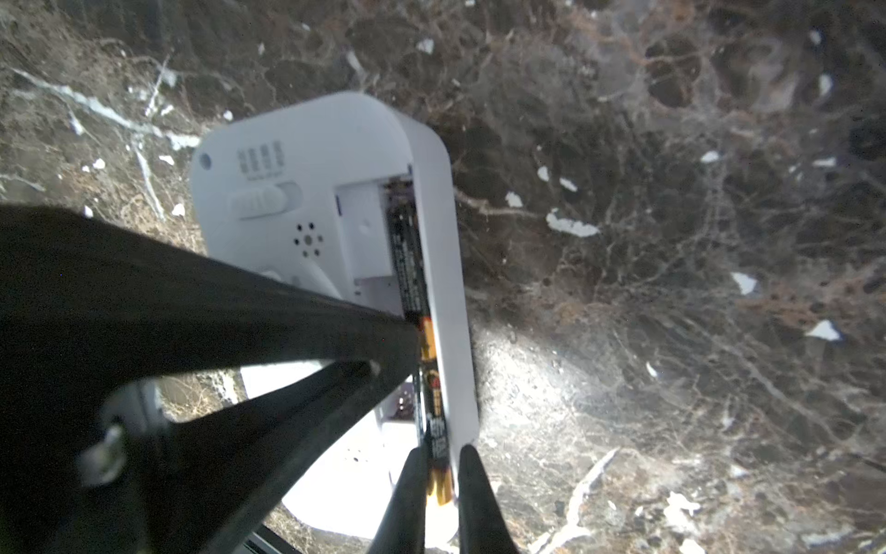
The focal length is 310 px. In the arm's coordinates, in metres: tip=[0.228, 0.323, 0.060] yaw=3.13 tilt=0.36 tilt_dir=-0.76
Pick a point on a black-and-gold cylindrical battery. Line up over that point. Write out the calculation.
Black-and-gold cylindrical battery: at (438, 431)
Spot straight below the gripper: (445, 449)
Error right in the picture ≈ -0.002 m
Error up in the picture ≈ 0.006 m
Picture right, in the arm's axes = (cos(yaw), sin(yaw)) = (cos(3.13), sin(3.13)) = (-1.000, 0.012)
Picture up, in the arm's axes = (-sin(yaw), cos(yaw)) = (-0.012, -1.000)
Move = error right · picture right + error up · picture up = -0.002 · (-1.000, 0.012) + 0.006 · (-0.012, -1.000) = (0.002, -0.006) m
Goal = tip + move = (0.228, 0.323) + (0.002, -0.006) = (0.230, 0.317) m
Length of the move = √(0.002² + (-0.006)²) = 0.006 m
Lined up before the move (within 0.02 m)? 0.006 < 0.02, so yes
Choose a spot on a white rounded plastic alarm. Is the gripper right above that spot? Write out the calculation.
White rounded plastic alarm: at (312, 158)
Spot straight below the gripper: (445, 449)
Error right in the picture ≈ -0.035 m
Error up in the picture ≈ 0.083 m
Picture right, in the arm's axes = (cos(yaw), sin(yaw)) = (cos(3.13), sin(3.13)) = (-1.000, 0.012)
Picture up, in the arm's axes = (-sin(yaw), cos(yaw)) = (-0.012, -1.000)
Move = error right · picture right + error up · picture up = -0.035 · (-1.000, 0.012) + 0.083 · (-0.012, -1.000) = (0.034, -0.083) m
Goal = tip + move = (0.228, 0.323) + (0.034, -0.083) = (0.262, 0.240) m
Length of the move = √(0.034² + (-0.083)²) = 0.090 m
Lined up (within 0.02 m)? 0.090 ≥ 0.02, so no
